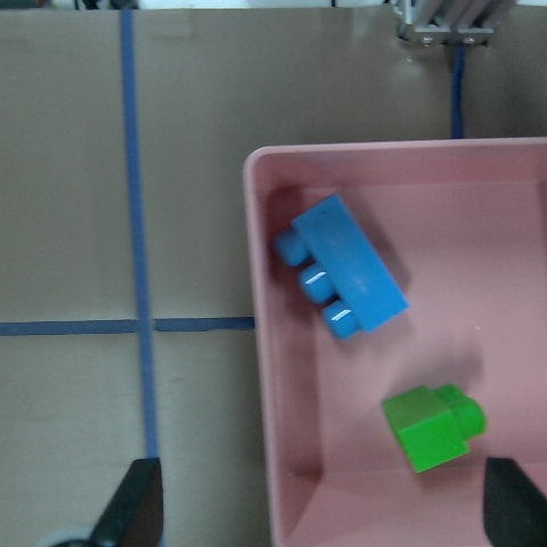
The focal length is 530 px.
Input: How far to the left or right of where the gripper is pointing is the green block @ (x=433, y=422)?
1) 8.4cm to the right 2) 8.4cm to the left
Output: 1)
Input: What's the approach distance from the fingertips to the green block @ (x=433, y=422)?
1) 34.0cm 2) 18.3cm
Output: 2)
Input: What is the full left/right, up/down, forward/back move of the jaws toward the blue block @ (x=347, y=274)?
1) 2.9cm to the left / 3.4cm up / 21.7cm forward 2) 2.9cm to the right / 3.4cm down / 21.7cm forward 3) 2.9cm to the right / 3.4cm up / 21.7cm forward 4) 2.9cm to the left / 3.4cm down / 21.7cm forward
Output: 3)
